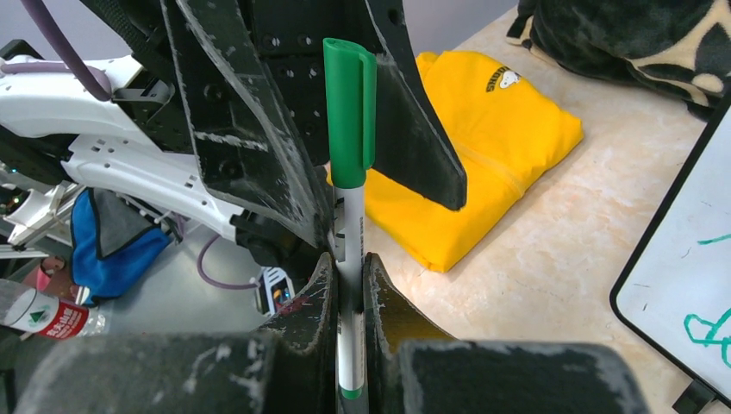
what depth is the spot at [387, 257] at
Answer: It's about 49.1 cm away.
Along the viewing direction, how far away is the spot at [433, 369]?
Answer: The depth is 3.2 cm.
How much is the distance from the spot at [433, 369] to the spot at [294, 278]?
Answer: Roughly 49.0 cm.
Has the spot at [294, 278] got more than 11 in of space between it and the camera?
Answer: Yep.
